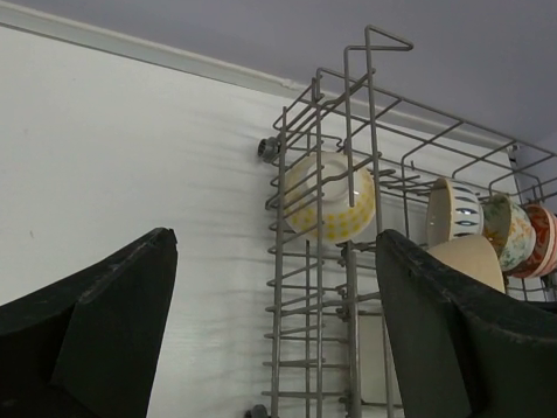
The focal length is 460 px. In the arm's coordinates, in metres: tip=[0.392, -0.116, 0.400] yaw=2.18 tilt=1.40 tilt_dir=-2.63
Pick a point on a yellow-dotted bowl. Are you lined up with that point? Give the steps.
Yellow-dotted bowl: at (345, 221)
Going straight down, the gripper lands at: (103, 362)
Gap right in the image: about 0.225 m
Gap up in the image: about 0.155 m
Image right, in the arm's axes = (cos(yaw), sin(yaw)) = (cos(2.18), sin(2.18)) = (-0.572, 0.820)
Image up, in the arm's axes = (-sin(yaw), cos(yaw)) = (-0.820, -0.572)
Move = gap right * image right + gap up * image up = 0.225 * (-0.572, 0.820) + 0.155 * (-0.820, -0.572) = (-0.256, 0.096) m
New position = tip + move = (0.392, -0.116) + (-0.256, 0.096) = (0.136, -0.020) m
Distance to move = sqrt((-0.256)^2 + 0.096^2) = 0.273 m
Lined up (within 0.02 m)? 0.273 >= 0.02, so no
